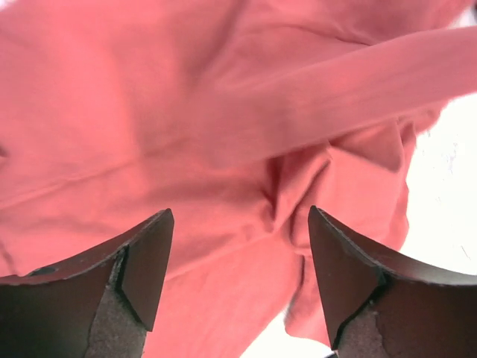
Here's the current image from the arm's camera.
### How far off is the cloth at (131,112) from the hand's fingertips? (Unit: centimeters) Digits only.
13.8

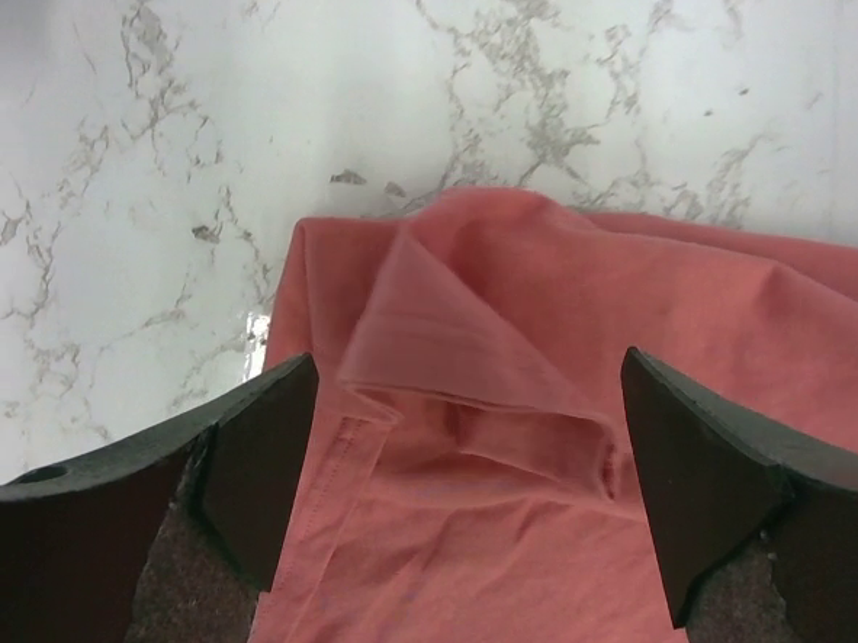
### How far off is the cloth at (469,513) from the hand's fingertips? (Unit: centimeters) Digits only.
12.5

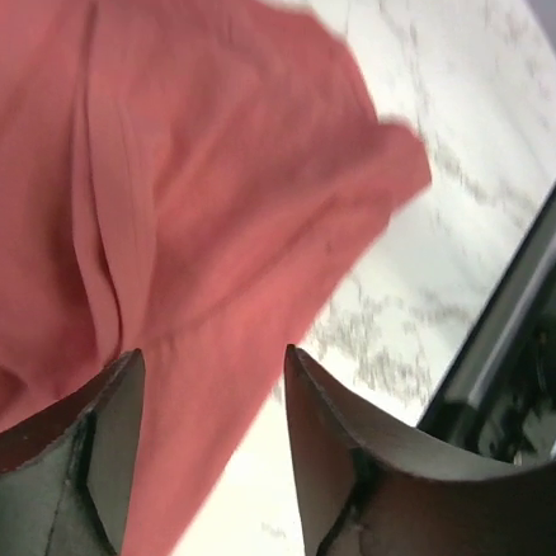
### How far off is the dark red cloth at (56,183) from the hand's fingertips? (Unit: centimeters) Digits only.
12.2

